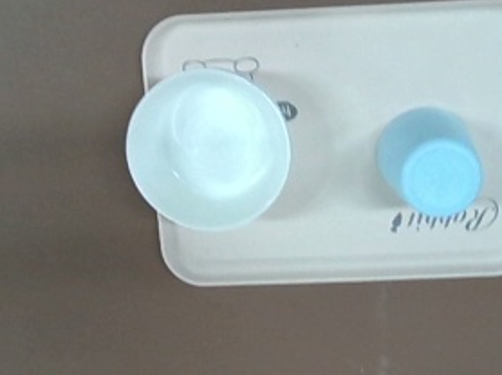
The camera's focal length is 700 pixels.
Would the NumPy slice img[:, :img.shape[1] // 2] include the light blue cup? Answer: No.
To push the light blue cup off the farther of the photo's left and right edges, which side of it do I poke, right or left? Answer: Right.
